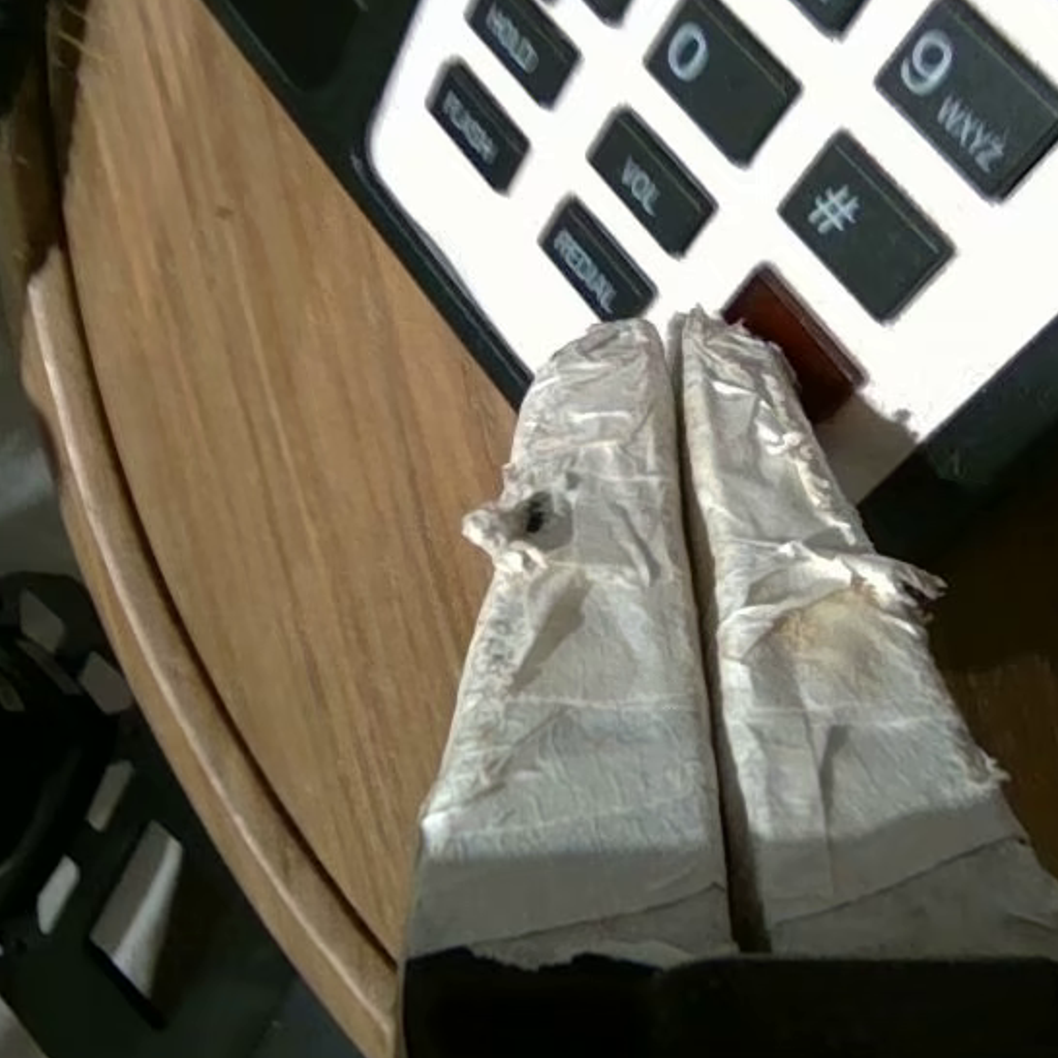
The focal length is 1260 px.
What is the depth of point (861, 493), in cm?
12.0
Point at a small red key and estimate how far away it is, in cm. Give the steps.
Location: (799, 338)
Opposite edges: (742, 287), (843, 404)
Span in pixels = sqrt((843 - 742)^2 + (404 - 287)^2) = 155 px
Physical span ≈ 1.5 cm
Distance from the camera = focal length * physical span / span in pixels = 1260 * 1.5 / 155 = 12.2 cm
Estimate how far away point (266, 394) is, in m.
0.234
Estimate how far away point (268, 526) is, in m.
0.243
